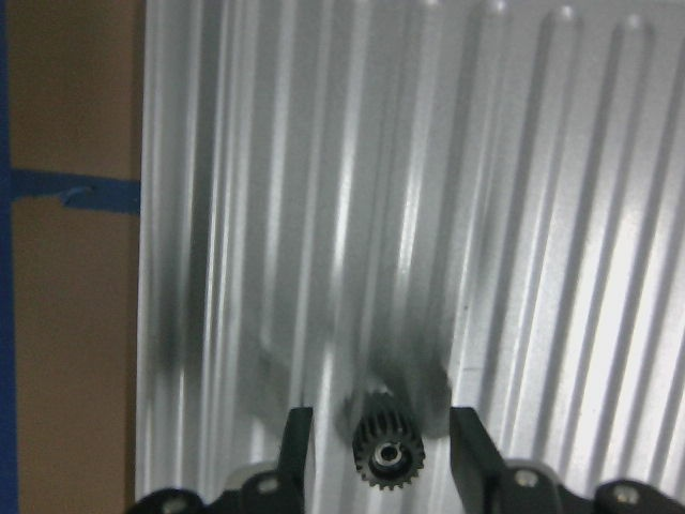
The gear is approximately 0.021 metres in width.
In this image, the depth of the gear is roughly 0.154 metres.
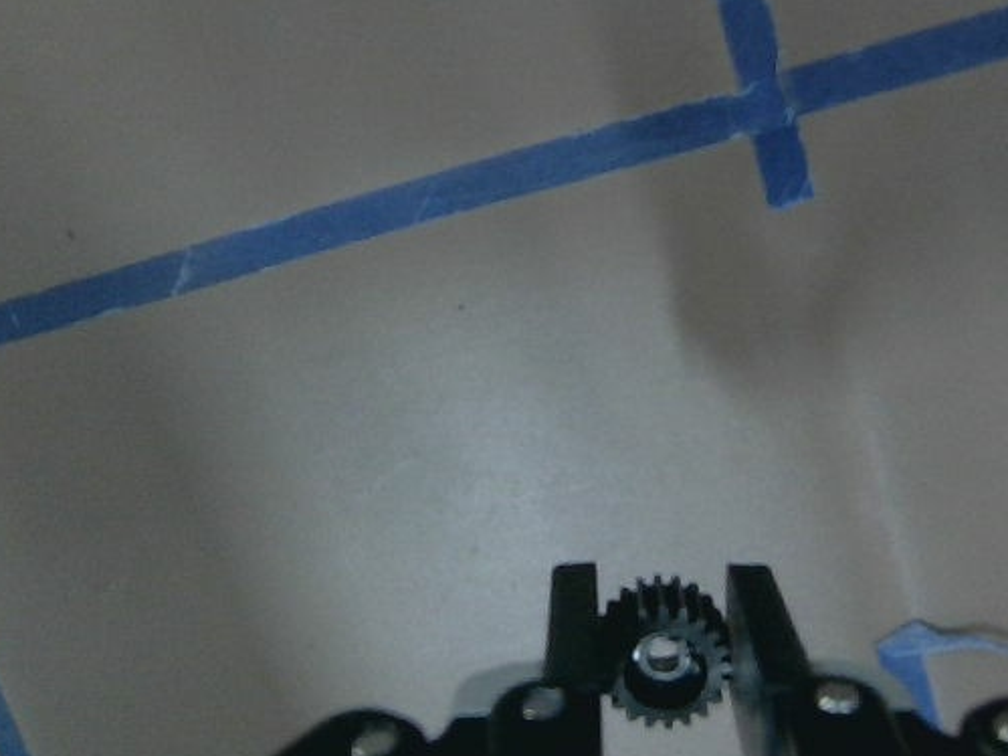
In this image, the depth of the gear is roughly 0.147 metres.
